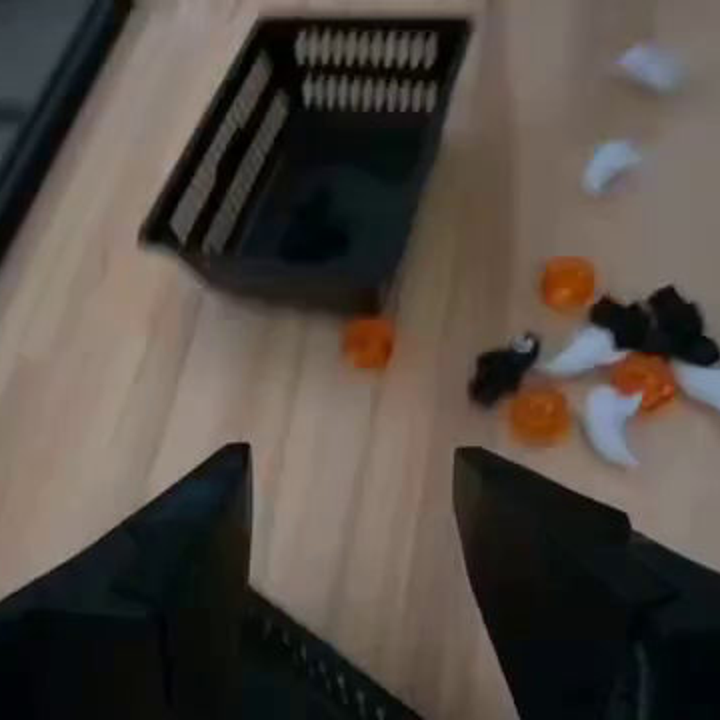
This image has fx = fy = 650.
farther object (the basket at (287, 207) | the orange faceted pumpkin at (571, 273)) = the basket
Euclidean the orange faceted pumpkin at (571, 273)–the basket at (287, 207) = 14.5cm
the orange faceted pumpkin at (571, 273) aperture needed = 2.1cm
